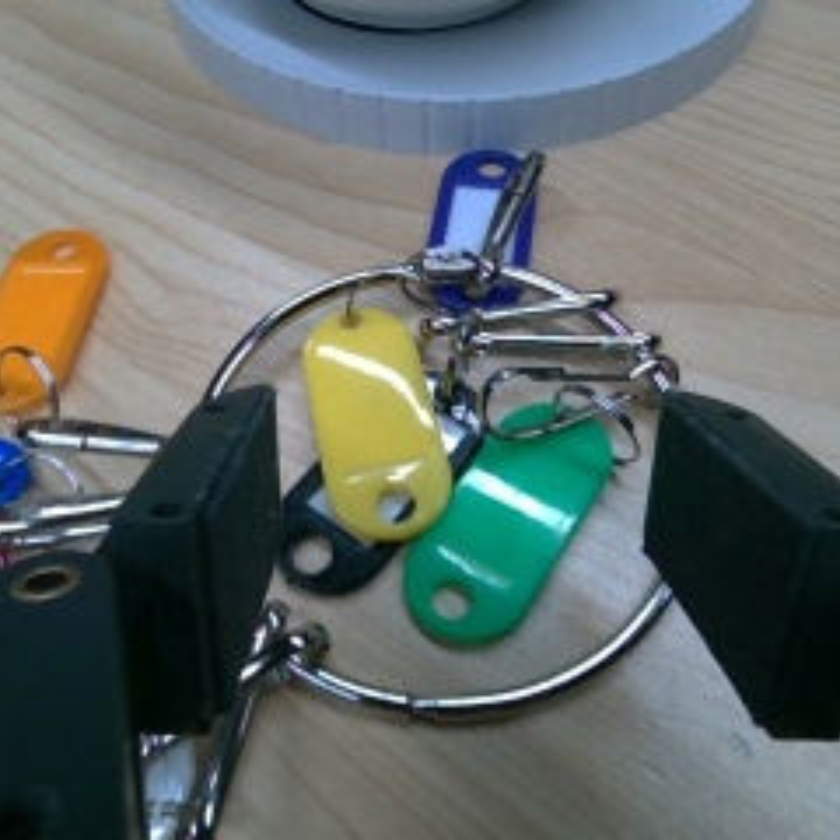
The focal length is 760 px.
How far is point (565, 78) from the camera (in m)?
0.169
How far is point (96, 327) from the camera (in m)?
0.157
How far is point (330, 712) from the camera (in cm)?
11.8
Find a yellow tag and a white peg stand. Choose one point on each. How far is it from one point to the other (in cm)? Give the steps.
Yellow tag: pixel (383, 456), depth ≈ 13.1 cm
White peg stand: pixel (551, 75), depth ≈ 16.9 cm
Gap across the image ≈ 9.1 cm
Depth gap = 16.9 - 13.1 = 3.8 cm
Total distance = √(gap across the image² + depth gap²) = √(9.1² + 3.8²) = 9.9 cm
